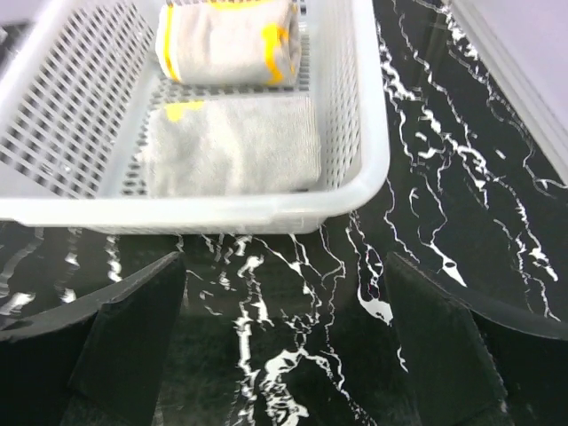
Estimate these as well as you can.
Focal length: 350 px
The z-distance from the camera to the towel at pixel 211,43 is 33cm.
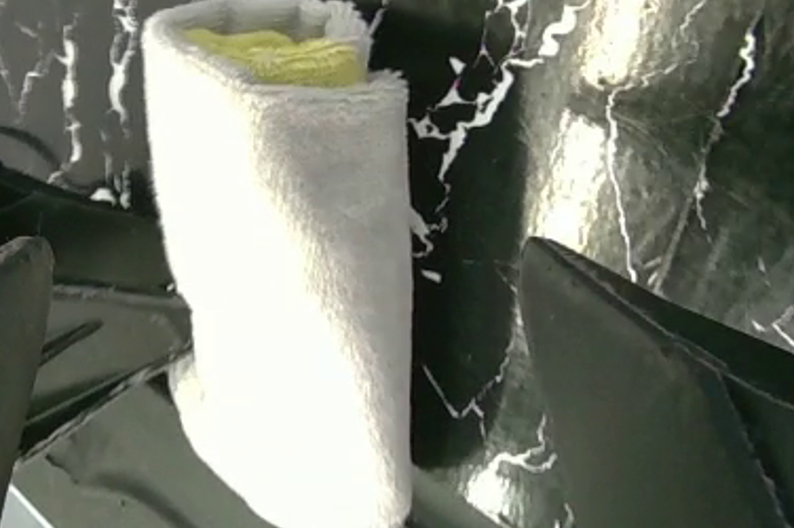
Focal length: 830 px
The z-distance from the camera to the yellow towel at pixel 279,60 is 21cm.
